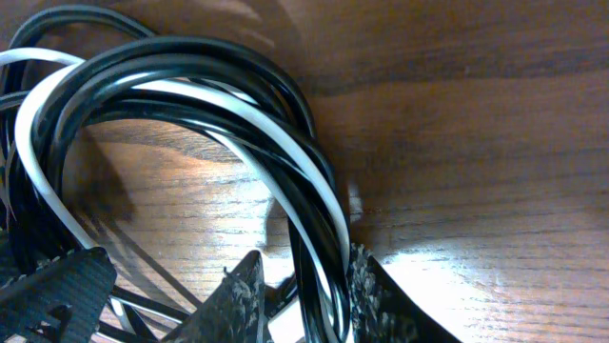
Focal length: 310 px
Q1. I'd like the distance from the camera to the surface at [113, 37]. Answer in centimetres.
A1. Around 8.5 centimetres.

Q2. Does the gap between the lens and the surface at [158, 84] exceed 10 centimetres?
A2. No

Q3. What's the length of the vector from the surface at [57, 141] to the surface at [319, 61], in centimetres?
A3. Close to 8.0 centimetres.

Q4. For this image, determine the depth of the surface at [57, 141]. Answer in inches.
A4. Close to 3.6 inches.

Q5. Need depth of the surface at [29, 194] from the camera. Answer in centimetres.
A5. About 10.6 centimetres.

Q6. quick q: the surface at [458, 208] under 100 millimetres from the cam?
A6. Yes

